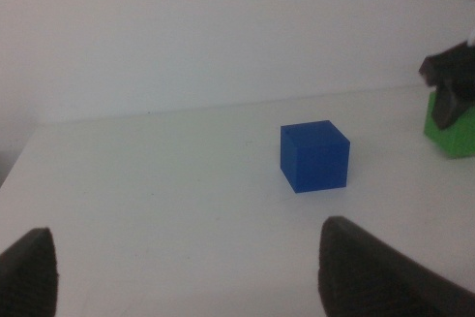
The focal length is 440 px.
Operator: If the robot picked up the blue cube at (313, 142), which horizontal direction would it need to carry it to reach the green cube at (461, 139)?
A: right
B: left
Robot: A
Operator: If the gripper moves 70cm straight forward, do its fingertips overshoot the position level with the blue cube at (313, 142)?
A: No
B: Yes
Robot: B
